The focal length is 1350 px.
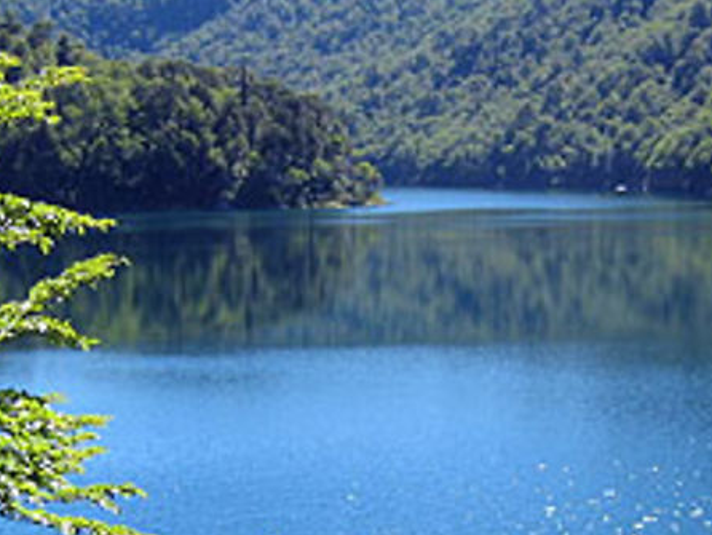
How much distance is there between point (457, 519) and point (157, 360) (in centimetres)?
1894

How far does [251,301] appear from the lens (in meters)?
53.0

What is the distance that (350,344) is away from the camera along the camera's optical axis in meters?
43.0

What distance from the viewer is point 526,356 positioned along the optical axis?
3949 centimetres

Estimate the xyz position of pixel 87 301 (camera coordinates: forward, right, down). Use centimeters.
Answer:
(5499, -1063, 140)

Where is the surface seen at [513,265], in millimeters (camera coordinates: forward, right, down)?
(61447, 7193, -70)

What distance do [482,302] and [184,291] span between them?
491 inches

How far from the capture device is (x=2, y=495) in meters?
6.65

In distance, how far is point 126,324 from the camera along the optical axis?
155ft

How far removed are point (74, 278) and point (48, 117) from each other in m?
0.89

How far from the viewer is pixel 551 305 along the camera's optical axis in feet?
162

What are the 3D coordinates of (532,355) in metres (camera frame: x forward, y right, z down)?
(39.70, 5.24, 2.60)

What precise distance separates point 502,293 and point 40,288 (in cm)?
4630

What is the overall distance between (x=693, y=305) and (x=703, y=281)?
6.21 m

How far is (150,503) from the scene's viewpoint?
2432 centimetres

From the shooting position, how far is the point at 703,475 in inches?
976

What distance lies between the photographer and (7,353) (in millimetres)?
41921
